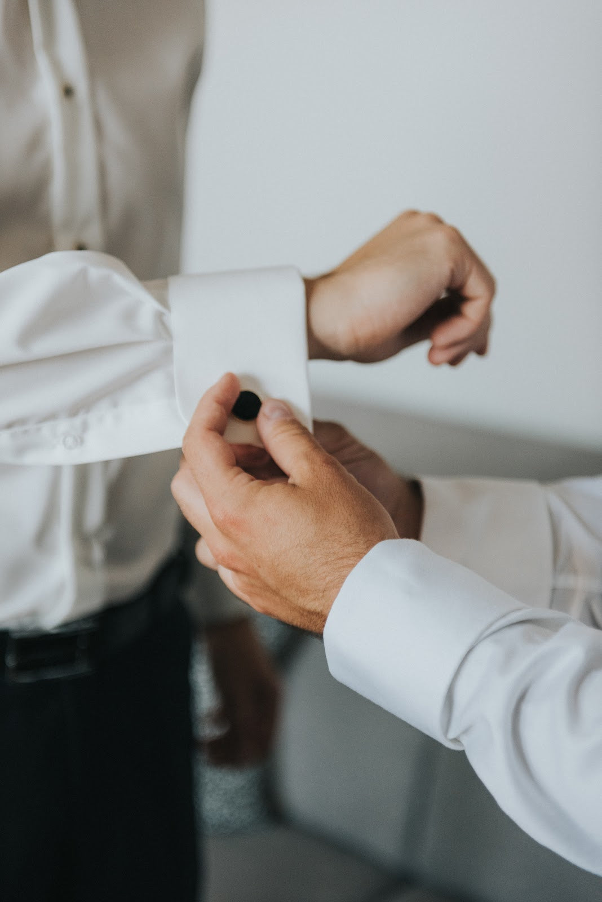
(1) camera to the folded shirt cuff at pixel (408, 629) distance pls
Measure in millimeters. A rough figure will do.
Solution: 681 mm
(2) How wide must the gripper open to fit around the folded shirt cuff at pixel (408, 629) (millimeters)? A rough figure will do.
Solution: 80 mm
